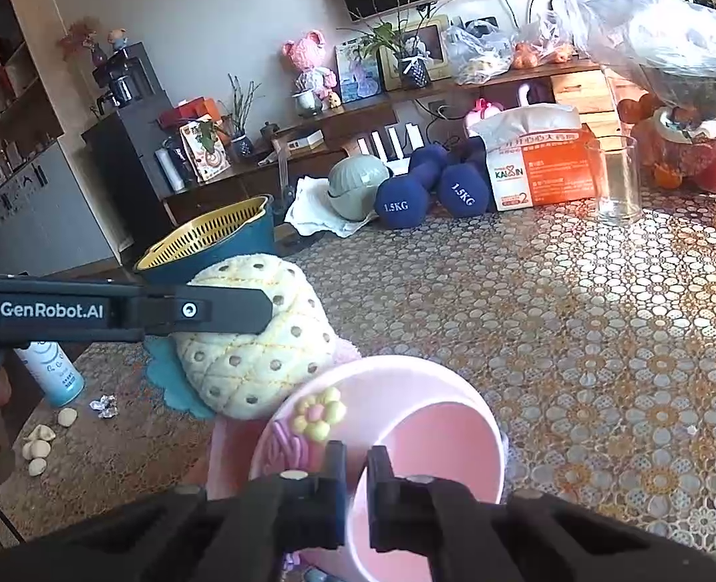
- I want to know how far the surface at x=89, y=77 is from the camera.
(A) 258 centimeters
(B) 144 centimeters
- A
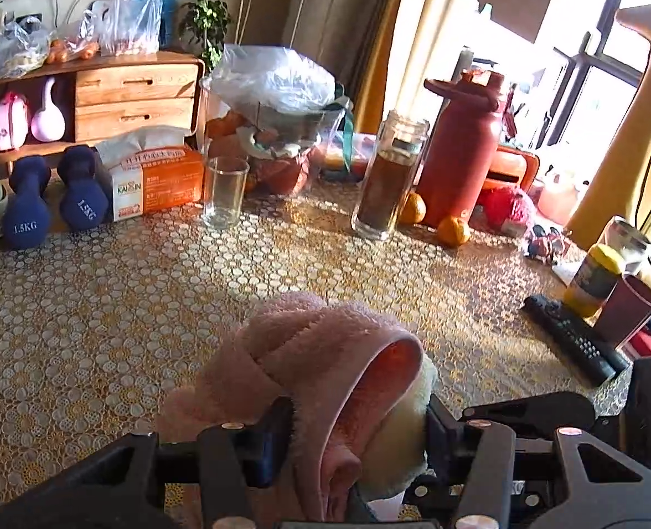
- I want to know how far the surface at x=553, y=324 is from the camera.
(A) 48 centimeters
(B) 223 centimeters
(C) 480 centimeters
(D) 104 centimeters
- A
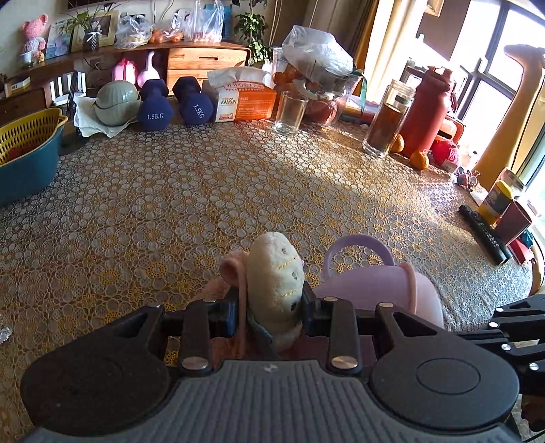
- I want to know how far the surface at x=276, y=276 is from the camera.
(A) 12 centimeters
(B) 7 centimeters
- A
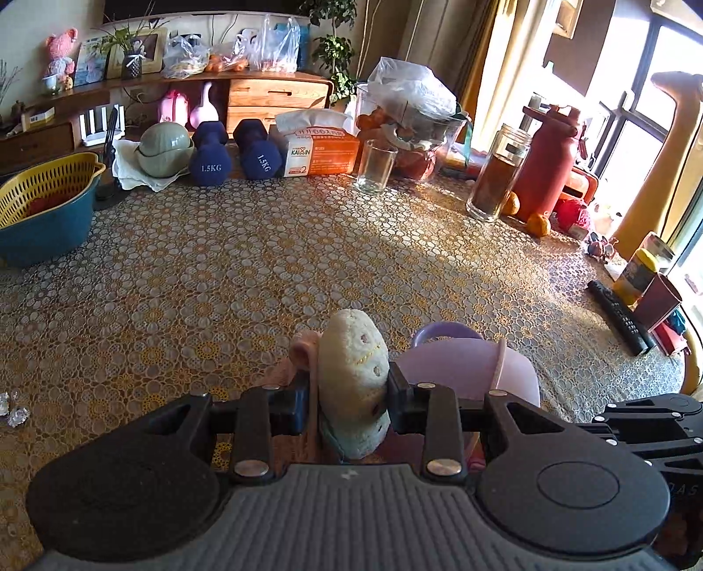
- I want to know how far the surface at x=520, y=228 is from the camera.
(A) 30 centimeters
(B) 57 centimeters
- B
